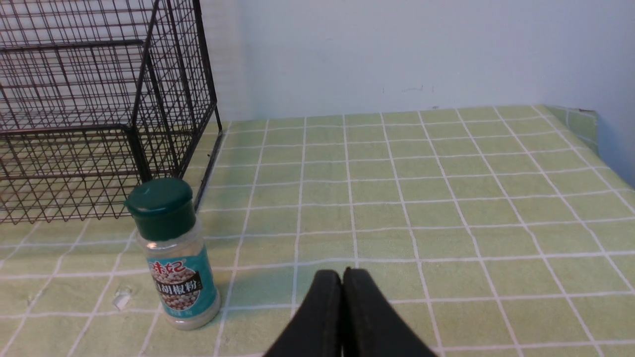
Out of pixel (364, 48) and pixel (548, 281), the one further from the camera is pixel (364, 48).
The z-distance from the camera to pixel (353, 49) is 52.8 cm.
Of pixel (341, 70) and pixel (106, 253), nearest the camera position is pixel (106, 253).
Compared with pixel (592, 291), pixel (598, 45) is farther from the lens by 21.5 cm.
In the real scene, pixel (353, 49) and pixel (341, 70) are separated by 2.8 cm, point to point.
